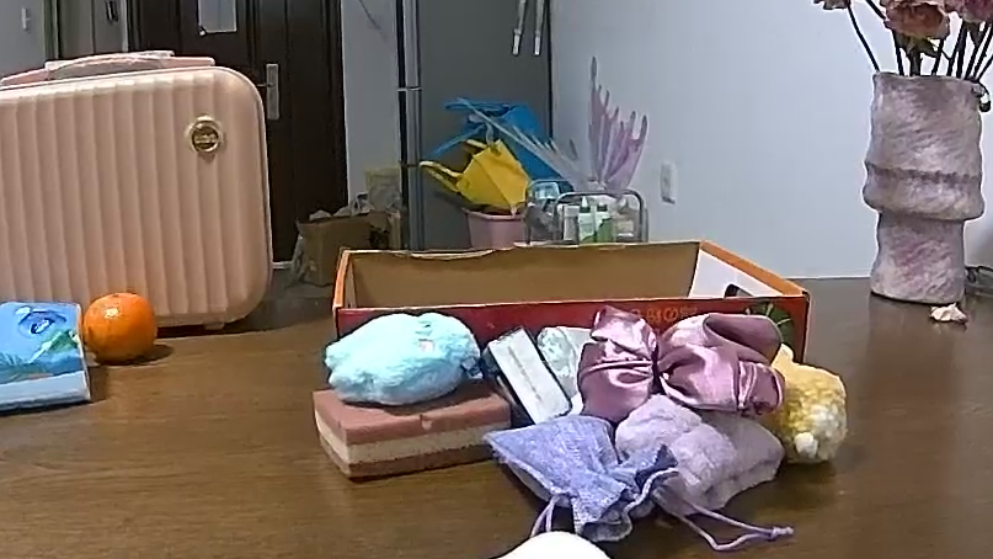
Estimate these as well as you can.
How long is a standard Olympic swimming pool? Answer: A standard Olympic swimming pool is 50 metres long.
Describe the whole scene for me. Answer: A brown wooden table holds a pile of soft, colourful items in front of an open box, with a suitcase and an orange to the left and a vase of flowers to the right. Behind the table are a dark door, a pale wall and some household clutter, including blue and yellow bags.
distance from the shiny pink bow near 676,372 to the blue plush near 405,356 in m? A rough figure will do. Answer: 0.15
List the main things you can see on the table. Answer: There is a pale pink suitcase, an orange, a blue packet, an open cardboard box, a pile of soft items with a layered block, and a vase of flowers.
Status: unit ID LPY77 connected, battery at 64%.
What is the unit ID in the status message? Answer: LPY77
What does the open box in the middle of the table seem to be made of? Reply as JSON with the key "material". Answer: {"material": "cardboard"}
